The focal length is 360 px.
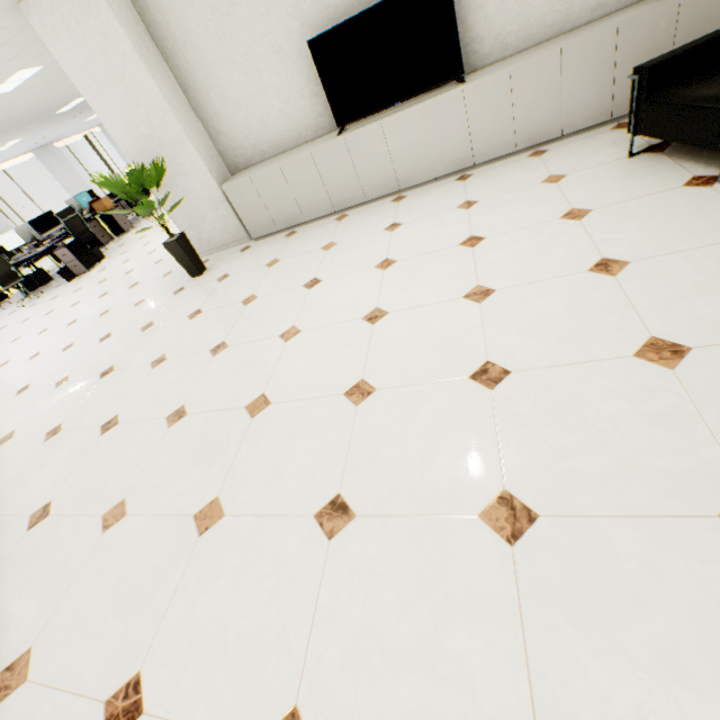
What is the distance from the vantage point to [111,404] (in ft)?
10.6

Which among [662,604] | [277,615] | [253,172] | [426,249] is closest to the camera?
[662,604]

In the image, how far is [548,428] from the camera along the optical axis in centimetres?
159

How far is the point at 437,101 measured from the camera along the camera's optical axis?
3.67m

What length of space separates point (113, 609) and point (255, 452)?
957mm

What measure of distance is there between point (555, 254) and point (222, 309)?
313cm

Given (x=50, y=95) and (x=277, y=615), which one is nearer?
(x=277, y=615)

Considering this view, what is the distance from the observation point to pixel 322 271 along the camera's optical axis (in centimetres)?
361

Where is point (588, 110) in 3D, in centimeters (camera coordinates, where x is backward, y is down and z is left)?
(-354, -245, -225)

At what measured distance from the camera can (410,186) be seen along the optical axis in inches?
169

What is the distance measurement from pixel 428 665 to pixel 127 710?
1.20 m

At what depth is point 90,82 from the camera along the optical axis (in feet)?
13.6

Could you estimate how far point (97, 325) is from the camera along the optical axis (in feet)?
16.6

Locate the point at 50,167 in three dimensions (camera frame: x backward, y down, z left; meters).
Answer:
(-14.57, -7.81, 12.54)

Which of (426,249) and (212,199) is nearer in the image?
(426,249)

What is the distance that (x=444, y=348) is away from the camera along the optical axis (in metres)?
2.19

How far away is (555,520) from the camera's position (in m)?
1.33

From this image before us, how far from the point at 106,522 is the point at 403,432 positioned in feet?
6.21

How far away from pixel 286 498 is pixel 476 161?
399cm

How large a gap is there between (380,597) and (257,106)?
17.0 feet

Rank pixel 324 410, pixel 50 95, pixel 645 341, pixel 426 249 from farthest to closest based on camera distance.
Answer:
pixel 50 95 → pixel 426 249 → pixel 324 410 → pixel 645 341

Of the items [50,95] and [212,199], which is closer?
[212,199]

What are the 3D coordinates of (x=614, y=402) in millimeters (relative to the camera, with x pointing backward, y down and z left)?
(-1562, 183, -1106)
